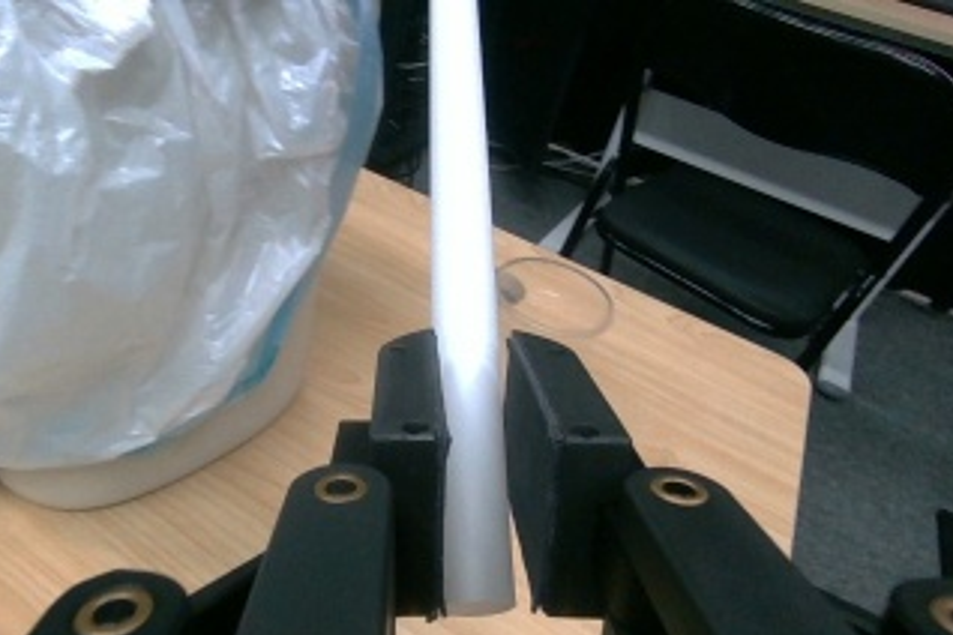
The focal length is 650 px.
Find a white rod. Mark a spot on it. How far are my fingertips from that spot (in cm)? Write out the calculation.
Where the fingertips would meet: pixel (457, 396), depth ≈ 11.2 cm
White rod: pixel (475, 516), depth ≈ 9.4 cm
Forward = object depth − fingertip depth = 9.4 − 11.2 = -1.8 cm
Right of the fingertips ≈ 0.1 cm
Down from the fingertips ≈ 1.6 cm
Total distance = √(forward² + right² + down²) = √((-1.8)² + 0.1² + 1.6²) = 2.4 cm
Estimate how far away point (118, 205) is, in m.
0.191
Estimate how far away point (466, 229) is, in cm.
13.0
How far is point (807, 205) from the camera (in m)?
1.716
